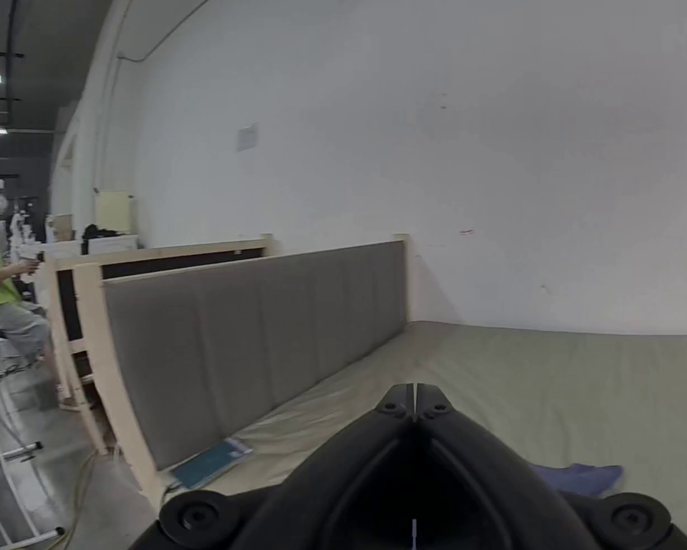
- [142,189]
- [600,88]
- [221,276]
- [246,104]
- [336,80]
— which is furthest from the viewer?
[142,189]

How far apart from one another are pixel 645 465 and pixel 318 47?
217.9cm

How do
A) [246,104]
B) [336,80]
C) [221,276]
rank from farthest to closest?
[246,104] > [336,80] > [221,276]

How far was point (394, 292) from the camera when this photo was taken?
1246 mm

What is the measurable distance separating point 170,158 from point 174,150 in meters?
0.10

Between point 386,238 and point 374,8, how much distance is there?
1.27 meters

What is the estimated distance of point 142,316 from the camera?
0.49 metres

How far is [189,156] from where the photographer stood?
7.926 feet

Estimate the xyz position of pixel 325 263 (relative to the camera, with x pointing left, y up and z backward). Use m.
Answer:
(0.052, 0.031, -0.890)

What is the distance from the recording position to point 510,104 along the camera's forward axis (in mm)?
1028

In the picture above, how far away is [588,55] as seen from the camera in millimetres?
782

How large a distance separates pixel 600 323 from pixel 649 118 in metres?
0.85

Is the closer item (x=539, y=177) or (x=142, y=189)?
(x=539, y=177)

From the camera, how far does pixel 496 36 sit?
3.254ft

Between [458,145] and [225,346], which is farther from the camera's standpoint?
[458,145]

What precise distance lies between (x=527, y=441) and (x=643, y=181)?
1046 millimetres

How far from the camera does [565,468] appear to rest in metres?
0.40

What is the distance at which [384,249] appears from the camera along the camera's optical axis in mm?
1174

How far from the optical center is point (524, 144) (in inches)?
40.42

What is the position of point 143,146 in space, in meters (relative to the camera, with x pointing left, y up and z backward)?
(2.427, 1.392, -3.127)

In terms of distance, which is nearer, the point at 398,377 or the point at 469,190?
the point at 398,377

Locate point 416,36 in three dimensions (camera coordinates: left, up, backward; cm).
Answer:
(-28.9, 114.2, -120.8)

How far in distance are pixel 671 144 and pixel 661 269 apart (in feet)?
1.65
